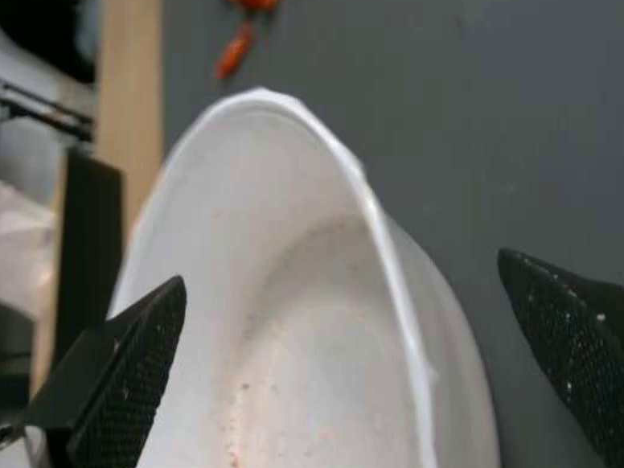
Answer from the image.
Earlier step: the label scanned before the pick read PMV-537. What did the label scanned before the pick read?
The label read PMV-537.
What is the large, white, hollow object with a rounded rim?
A white bowl or similar container
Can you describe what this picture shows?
A white bowl-like container sits on a dark grey surface between two black gripper fingers, with small reddish items near the top edge and a blurry background on the left.
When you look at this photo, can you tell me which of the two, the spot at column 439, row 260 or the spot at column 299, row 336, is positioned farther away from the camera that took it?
the spot at column 299, row 336
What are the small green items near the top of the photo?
They're red-orange, not green.
